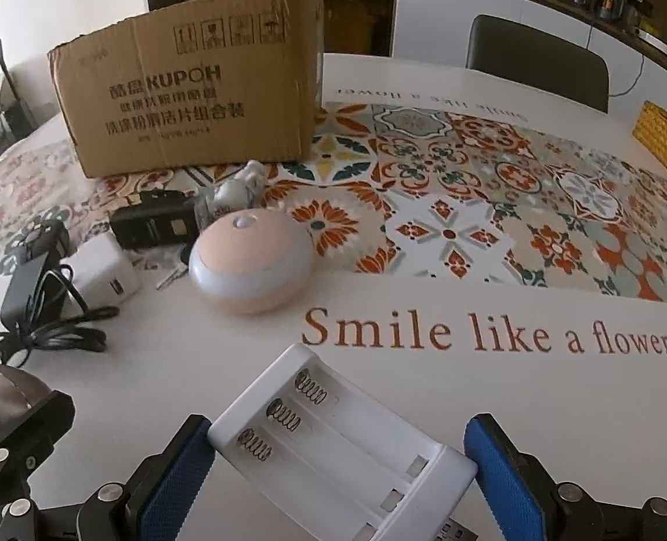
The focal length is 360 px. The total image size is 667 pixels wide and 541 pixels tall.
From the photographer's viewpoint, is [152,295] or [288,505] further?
[152,295]

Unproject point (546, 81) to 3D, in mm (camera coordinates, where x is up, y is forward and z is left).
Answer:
(438, 609, -456)

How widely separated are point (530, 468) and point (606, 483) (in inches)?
4.73

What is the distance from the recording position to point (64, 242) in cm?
22.3

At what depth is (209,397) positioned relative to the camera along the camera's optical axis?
15.8 centimetres

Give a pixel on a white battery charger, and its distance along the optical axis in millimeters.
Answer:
[347, 467], 95 millimeters

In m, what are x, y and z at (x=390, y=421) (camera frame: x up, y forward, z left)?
(-0.047, 0.104, -0.018)

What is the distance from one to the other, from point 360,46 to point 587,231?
3.829ft

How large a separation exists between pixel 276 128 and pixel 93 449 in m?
0.255

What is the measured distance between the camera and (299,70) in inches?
9.26

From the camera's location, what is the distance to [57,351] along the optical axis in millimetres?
171

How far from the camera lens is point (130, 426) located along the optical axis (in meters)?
0.145

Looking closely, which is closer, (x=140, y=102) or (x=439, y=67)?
(x=140, y=102)

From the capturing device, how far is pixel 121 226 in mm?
216

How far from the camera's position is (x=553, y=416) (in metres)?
0.150

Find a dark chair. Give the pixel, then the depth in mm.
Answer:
(538, 61), 591 mm

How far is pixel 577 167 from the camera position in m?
0.347

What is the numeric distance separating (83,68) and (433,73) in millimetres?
542

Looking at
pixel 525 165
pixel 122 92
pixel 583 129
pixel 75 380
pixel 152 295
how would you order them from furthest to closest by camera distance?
pixel 583 129
pixel 525 165
pixel 122 92
pixel 152 295
pixel 75 380
